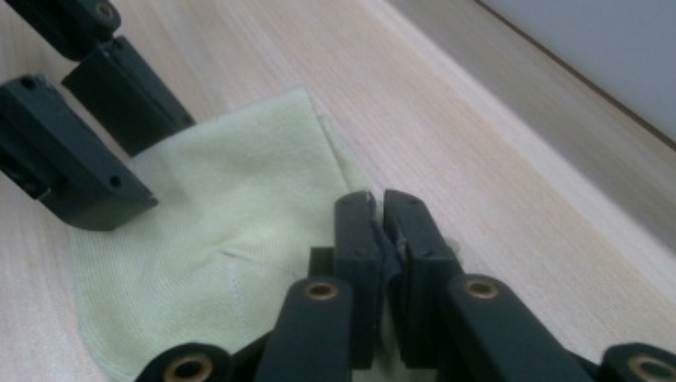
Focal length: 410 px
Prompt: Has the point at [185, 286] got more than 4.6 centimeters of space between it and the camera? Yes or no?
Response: yes

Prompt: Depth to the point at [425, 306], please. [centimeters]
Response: 7.1

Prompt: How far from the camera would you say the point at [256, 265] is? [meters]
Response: 0.094

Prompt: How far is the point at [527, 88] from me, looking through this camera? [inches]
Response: 6.1

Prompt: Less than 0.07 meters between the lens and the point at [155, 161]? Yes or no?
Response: no

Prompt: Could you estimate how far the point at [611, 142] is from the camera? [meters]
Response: 0.140

